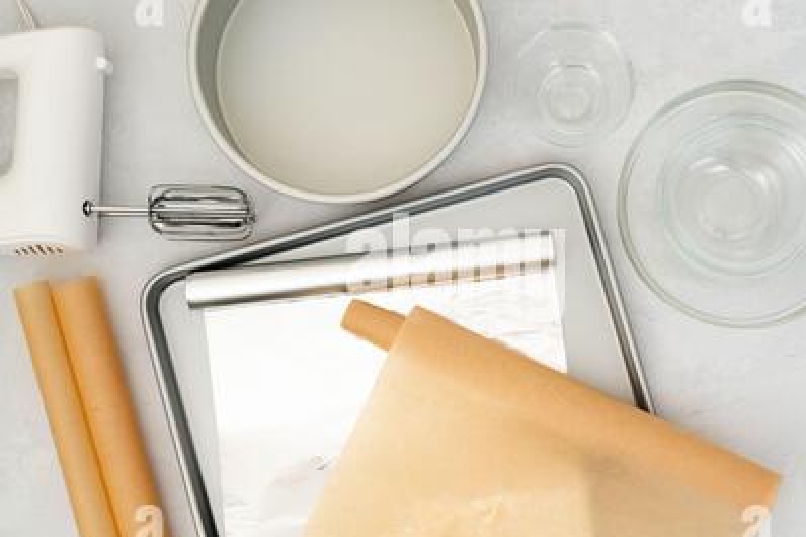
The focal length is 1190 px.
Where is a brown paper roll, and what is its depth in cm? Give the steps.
Pixel: (519, 471)
Edges: (345, 450), (766, 507)
Size in the image = √((766 - 345)² + (507 - 450)²) = 425 px
Real size ≈ 30.9 cm
Distance from the camera = focal length · real size / size in the image = 1190 · 30.9 / 425 = 86.5 cm
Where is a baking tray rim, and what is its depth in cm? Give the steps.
Pixel: (337, 232)
Edges: (158, 390), (596, 219)
Size in the image = √((596 - 158)² + (390 - 219)²) = 470 px
Real size ≈ 35.3 cm
Distance from the camera = focal length · real size / size in the image = 1190 · 35.3 / 470 = 89.4 cm
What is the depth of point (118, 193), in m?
0.904
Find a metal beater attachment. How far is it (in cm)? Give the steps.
Pixel: (191, 213)
Edges: (84, 207), (254, 215)
Size in the image = √((254 - 84)² + (215 - 207)²) = 170 px
Real size ≈ 12.6 cm
Distance from the camera = focal length · real size / size in the image = 1190 · 12.6 / 170 = 88.2 cm
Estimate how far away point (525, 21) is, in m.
0.910
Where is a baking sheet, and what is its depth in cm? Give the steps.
Pixel: (450, 213)
Edges: (158, 384), (604, 246)
Size in the image = √((604 - 158)² + (384 - 246)²) = 467 px
Real size ≈ 35.2 cm
Distance from the camera = focal length · real size / size in the image = 1190 · 35.2 / 467 = 89.7 cm
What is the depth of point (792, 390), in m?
0.899
